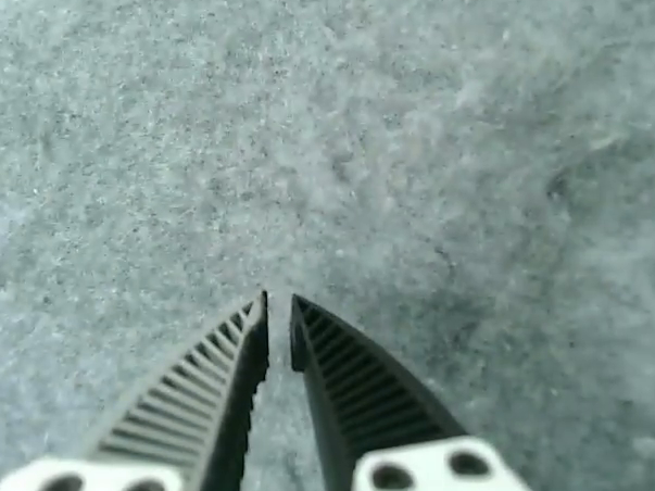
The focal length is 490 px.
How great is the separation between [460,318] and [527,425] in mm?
35

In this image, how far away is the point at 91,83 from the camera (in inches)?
7.52

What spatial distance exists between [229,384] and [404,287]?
0.075m

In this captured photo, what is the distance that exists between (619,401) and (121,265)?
16.4 centimetres

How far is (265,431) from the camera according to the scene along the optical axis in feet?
0.494

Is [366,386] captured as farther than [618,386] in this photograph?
No

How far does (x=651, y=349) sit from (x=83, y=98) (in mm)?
213

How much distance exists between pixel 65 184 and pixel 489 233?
15.3 centimetres

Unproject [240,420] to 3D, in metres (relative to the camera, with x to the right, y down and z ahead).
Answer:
(-0.018, 0.036, 0.099)

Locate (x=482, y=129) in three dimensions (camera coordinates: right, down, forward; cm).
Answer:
(5.2, -3.9, 16.6)

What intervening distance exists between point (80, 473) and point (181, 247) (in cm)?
10.5

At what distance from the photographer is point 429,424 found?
8.6cm

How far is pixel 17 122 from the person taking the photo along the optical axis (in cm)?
19.2

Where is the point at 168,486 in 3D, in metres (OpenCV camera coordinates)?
(-0.023, 0.035, 0.070)

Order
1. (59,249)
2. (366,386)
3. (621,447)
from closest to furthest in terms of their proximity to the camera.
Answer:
(366,386)
(621,447)
(59,249)

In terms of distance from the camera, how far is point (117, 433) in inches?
3.34

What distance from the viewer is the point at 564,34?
0.168 m

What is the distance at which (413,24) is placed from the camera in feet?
0.578

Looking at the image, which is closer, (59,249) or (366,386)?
(366,386)

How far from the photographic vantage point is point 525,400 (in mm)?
145

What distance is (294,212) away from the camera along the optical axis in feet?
0.551

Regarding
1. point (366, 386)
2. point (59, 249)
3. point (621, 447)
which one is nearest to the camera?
point (366, 386)
